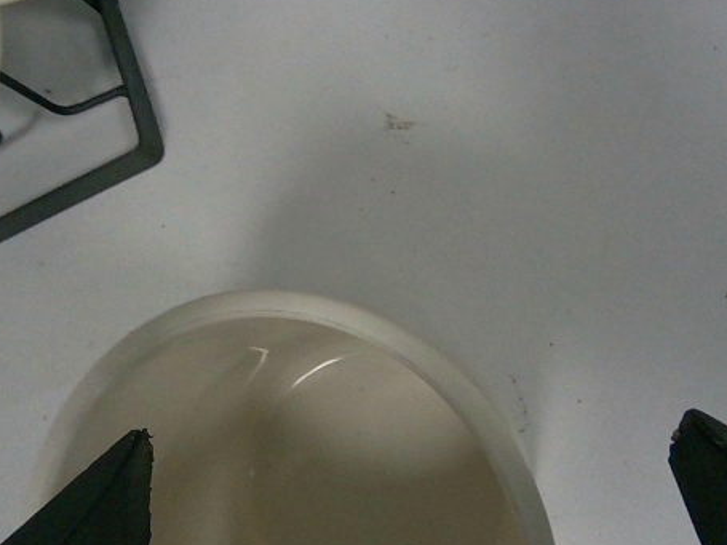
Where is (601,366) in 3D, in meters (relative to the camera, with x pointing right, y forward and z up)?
(0.064, 0.174, -0.025)

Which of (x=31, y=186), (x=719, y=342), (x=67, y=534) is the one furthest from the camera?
(x=31, y=186)

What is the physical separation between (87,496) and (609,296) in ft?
0.466

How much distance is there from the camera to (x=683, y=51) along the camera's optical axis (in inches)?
7.04

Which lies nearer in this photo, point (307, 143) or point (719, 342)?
point (719, 342)

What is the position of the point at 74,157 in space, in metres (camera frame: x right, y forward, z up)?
(-0.100, 0.216, 0.040)

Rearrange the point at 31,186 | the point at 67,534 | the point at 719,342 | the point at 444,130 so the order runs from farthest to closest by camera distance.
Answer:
the point at 31,186 → the point at 444,130 → the point at 719,342 → the point at 67,534

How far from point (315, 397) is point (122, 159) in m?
0.100

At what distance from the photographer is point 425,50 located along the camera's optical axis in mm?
195

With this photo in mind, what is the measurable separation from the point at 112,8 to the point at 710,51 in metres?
0.187

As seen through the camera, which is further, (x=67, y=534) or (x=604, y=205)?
(x=604, y=205)

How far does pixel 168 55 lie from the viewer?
0.216m

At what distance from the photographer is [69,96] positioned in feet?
0.721

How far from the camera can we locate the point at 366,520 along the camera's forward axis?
0.586 feet

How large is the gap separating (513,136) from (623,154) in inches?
1.19

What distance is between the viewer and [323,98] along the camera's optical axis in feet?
0.659

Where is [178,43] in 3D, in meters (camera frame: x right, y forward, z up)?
(-0.063, 0.215, 0.078)

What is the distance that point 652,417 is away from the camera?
0.169 meters

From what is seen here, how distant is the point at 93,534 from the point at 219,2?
7.25 inches

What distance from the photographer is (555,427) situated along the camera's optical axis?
17.4 cm

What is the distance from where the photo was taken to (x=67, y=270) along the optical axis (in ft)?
0.704

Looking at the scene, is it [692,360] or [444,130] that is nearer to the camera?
[692,360]

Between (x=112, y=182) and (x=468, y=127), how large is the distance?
0.119 metres
